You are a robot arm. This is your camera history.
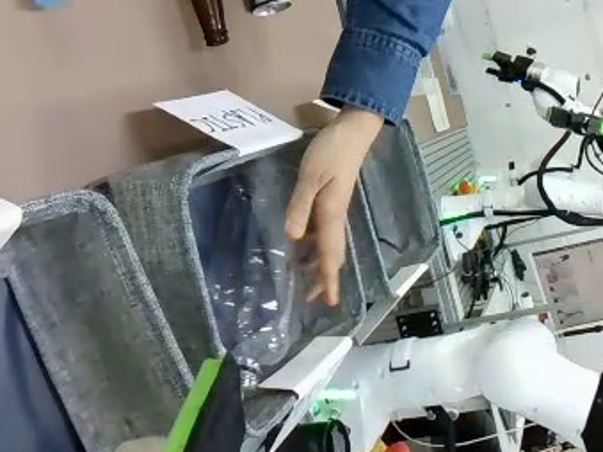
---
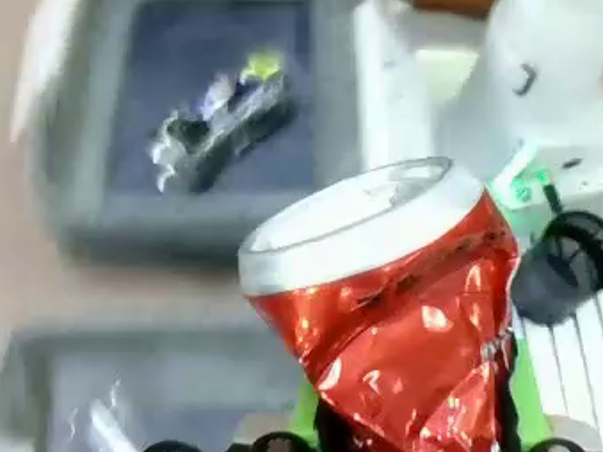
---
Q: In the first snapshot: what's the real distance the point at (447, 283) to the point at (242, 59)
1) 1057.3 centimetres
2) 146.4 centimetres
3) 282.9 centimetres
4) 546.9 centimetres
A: 2)
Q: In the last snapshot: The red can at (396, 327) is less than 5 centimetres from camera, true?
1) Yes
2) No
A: 2)
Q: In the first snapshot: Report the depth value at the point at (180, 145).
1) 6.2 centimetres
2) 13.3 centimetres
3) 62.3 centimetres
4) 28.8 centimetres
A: 3)
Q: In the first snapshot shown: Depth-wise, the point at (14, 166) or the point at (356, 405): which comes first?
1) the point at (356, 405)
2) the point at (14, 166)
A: 2)
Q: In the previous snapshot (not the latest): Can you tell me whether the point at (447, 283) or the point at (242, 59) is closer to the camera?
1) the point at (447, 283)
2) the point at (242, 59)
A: 2)
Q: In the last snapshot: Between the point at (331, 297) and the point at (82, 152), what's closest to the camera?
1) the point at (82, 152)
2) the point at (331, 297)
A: 2)
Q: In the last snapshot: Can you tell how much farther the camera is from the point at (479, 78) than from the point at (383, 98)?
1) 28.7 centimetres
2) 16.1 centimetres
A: 2)
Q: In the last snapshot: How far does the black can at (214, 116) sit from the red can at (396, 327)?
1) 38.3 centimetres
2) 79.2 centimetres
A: 1)
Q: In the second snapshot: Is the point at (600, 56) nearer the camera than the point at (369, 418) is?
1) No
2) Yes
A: 1)
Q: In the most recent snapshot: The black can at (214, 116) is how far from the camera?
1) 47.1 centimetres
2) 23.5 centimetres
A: 1)
